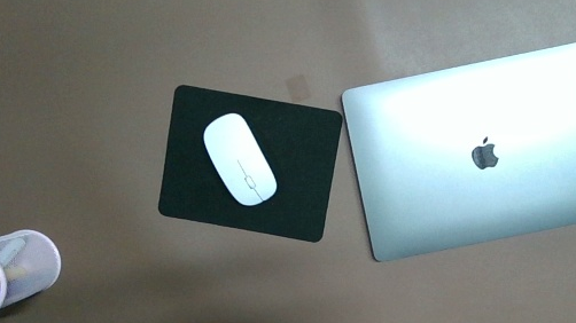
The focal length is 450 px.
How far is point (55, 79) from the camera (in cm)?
53.8
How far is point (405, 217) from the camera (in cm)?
53.7
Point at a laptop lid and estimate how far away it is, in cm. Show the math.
Position in the image: (487, 150)
Endpoints: (467, 66), (502, 236)
Span in the image = √((502 − 467)² + (236 − 66)²) = 174 px
Physical span ≈ 20.7 cm
Depth = focal length × physical span / span in the image = 450 × 20.7 / 174 = 53.5 cm
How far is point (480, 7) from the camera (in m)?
0.518
